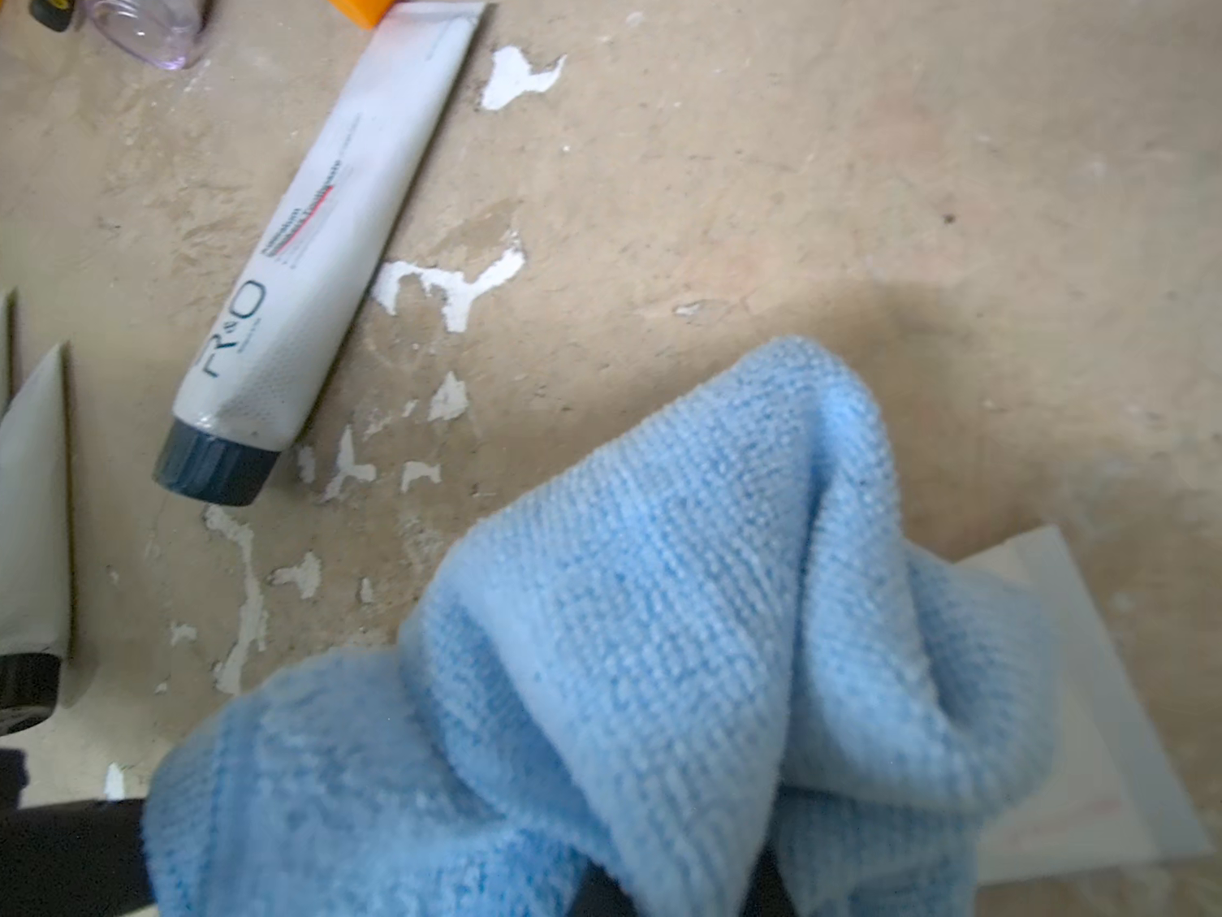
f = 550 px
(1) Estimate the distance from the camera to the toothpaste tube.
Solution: 0.170 m
